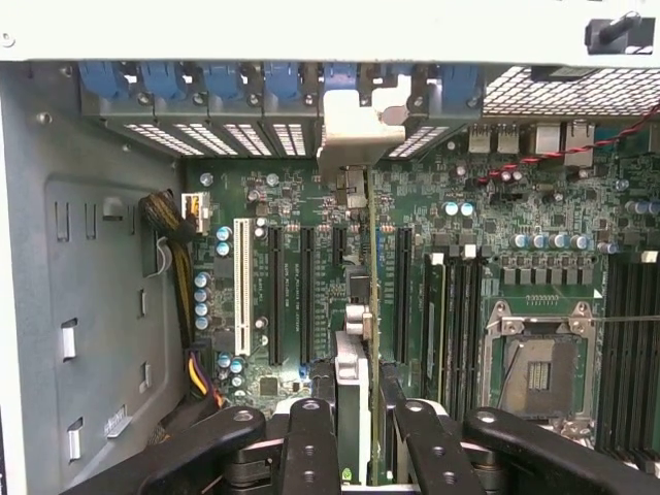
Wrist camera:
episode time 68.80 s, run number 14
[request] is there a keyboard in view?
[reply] No, there's no keyboard in view.
[request] Is the blue latches seen at (232, 80) located more distant from the camera compared to the CPU socket seen at (541, 371)? Return JSON.
[reply] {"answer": false}
[request] Can you tell how far the spot at (584, 272) is from the camera, in metres? Return JSON.
[reply] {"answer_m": 0.264}
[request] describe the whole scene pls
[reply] The camera looks down into an open metal computer chassis with a green motherboard, expansion slots, memory slots and a CPU socket. Black gripper fingers come in from the bottom and hold a thin card with a metal bracket edge-on above the slots. A row of blue latches runs along the top edge, and bundled cables sit on the left.
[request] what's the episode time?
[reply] The episode time is 68.80 s.
[request] Judging from the image, how far is the spot at (35, 209) from the blue latches seen at (232, 80), in metres? Return JSON.
[reply] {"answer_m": 0.075}
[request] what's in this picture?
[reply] A robot gripper is holding a thin card edge-on over a green motherboard inside an open computer case.
